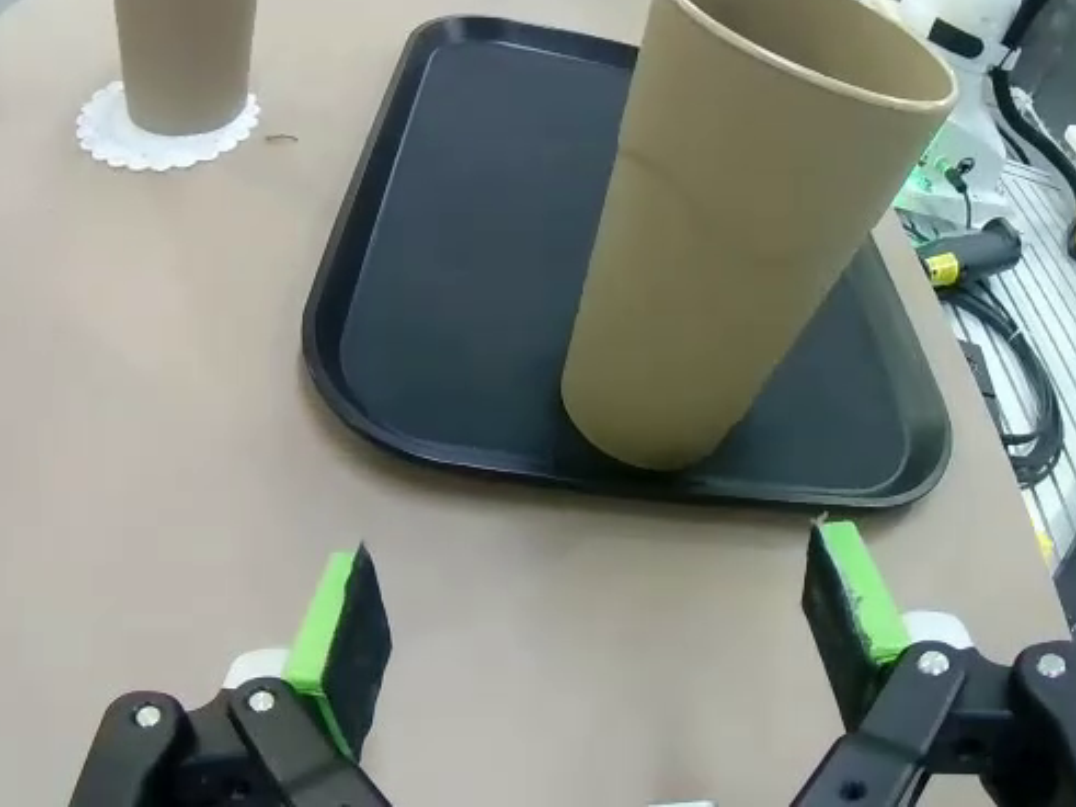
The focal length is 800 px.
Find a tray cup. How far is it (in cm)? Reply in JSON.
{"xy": [785, 106], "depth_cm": 16.3}
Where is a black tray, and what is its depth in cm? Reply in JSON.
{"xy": [445, 292], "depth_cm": 31.3}
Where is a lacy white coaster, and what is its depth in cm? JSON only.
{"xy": [110, 137], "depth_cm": 33.4}
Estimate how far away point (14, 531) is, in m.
0.187
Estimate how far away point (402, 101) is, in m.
0.408
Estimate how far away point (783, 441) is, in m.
0.296
